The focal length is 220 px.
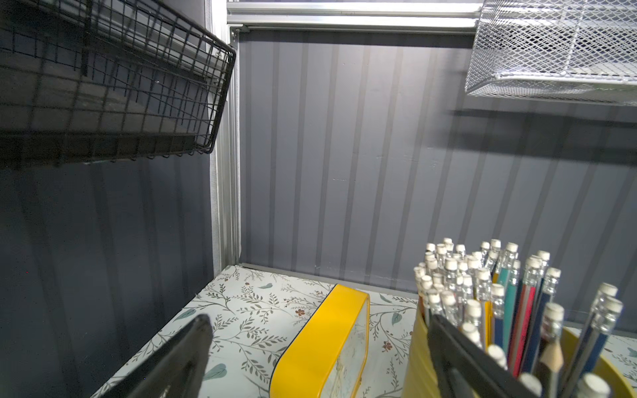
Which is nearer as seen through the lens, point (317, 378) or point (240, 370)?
point (317, 378)

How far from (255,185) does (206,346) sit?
0.418 metres

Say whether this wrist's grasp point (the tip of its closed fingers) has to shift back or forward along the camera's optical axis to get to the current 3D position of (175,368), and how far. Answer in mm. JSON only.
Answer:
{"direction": "back", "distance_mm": 23}

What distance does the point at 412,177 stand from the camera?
43.0 centimetres

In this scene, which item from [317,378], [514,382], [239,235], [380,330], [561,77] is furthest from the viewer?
[239,235]

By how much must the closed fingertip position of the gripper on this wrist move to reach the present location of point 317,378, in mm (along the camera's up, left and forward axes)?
(-80, 0, 77)

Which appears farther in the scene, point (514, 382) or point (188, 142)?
point (188, 142)

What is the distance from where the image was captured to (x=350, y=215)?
0.469m

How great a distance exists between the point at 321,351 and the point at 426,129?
37.7cm

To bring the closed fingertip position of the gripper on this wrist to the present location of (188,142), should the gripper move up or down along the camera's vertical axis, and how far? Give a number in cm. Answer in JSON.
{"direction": "up", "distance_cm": 9.5}

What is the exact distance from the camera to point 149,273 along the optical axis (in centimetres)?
33.2

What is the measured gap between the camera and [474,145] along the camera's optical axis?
1.313ft

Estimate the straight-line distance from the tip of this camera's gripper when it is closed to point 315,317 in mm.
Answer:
150

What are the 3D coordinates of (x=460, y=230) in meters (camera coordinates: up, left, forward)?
(-0.058, -0.277, 0.436)

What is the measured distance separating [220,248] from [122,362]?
214 mm

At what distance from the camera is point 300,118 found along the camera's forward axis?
1.451 ft

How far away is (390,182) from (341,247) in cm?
16.8

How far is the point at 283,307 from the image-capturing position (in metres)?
0.386

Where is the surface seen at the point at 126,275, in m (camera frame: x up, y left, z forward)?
(-0.096, 0.255, 0.298)

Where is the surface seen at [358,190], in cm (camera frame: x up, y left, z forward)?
(1.5, -8.2, 45.5)

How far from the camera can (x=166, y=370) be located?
0.225 ft

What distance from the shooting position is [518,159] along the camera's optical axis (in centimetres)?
39.2

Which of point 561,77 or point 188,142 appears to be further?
point 561,77

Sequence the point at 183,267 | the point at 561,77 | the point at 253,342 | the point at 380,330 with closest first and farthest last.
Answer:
the point at 561,77, the point at 253,342, the point at 380,330, the point at 183,267

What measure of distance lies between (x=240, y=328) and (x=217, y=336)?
0.031m

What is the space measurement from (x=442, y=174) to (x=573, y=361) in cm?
31.3

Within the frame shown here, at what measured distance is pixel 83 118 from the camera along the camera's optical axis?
0.375 feet
